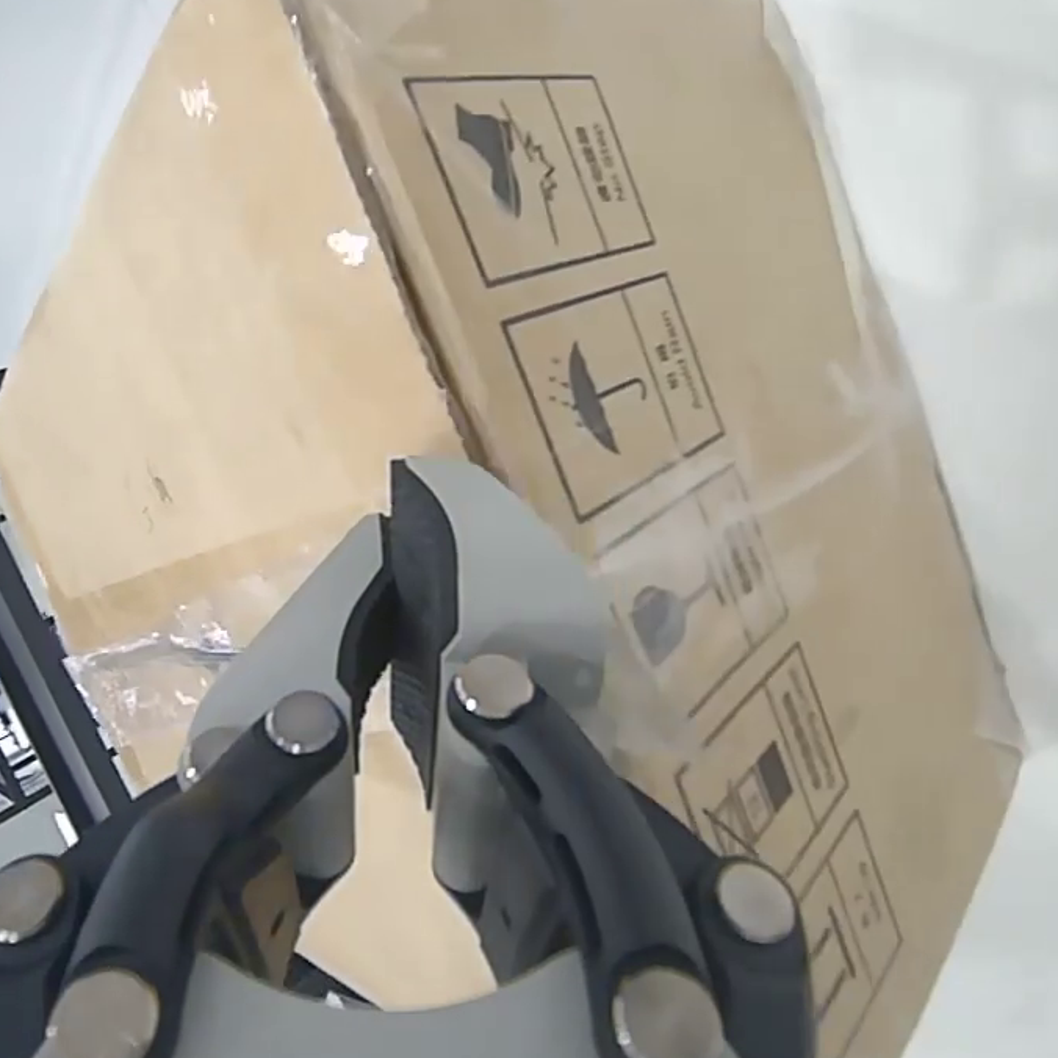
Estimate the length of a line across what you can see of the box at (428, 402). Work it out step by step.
Actual span ~ 29.0 cm
Opposite edges: (78, 227), (1006, 691)
Span in pixels = sqrt((1006 - 78)**2 + (691 - 227)**2) = 1038 px
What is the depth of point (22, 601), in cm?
76.9
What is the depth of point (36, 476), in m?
0.299
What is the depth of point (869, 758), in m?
0.167
